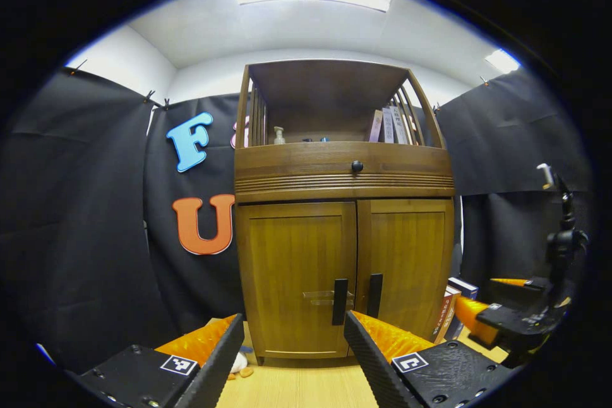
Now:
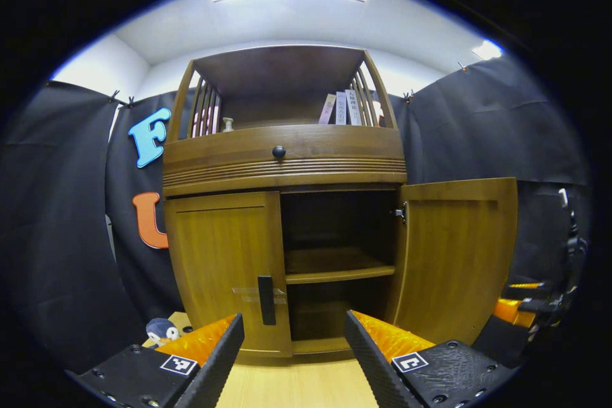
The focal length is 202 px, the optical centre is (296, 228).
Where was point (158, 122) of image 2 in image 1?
[199, 127]
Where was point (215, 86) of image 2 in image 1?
[264, 94]
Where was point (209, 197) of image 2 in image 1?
[288, 205]
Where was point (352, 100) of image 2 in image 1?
[397, 116]
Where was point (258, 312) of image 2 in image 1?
[326, 313]
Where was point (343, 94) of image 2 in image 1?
[388, 110]
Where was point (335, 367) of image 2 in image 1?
hidden
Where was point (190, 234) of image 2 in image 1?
[264, 240]
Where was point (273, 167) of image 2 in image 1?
[350, 180]
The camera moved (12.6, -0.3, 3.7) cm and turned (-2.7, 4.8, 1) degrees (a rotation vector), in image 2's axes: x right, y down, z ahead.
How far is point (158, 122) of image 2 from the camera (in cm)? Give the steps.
Same point in image 1: (199, 127)
Lens distortion: too large to triangulate
Depth by eye ≈ 69.2 cm
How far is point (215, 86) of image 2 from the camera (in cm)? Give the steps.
Same point in image 1: (264, 94)
Lens distortion: too large to triangulate
Depth by eye ≈ 55.2 cm
